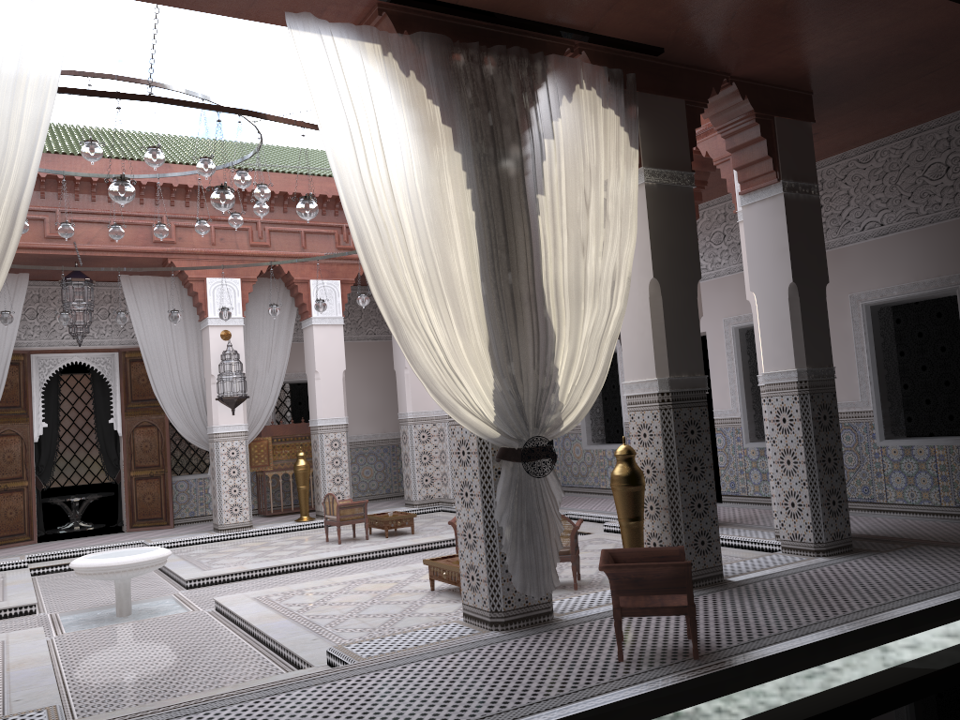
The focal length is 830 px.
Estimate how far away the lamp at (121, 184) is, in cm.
259.0
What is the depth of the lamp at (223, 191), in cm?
275.6
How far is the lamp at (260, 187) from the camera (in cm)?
423.8
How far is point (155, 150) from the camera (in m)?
3.308
